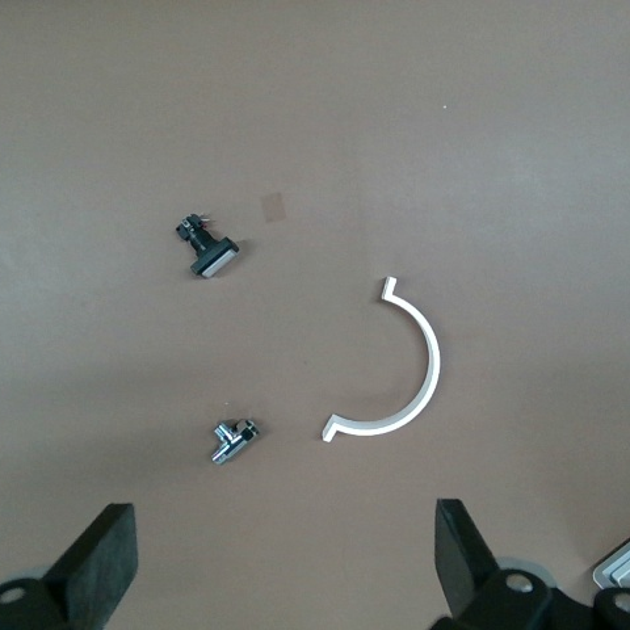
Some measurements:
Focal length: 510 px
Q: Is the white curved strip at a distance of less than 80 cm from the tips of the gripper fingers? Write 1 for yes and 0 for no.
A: 1
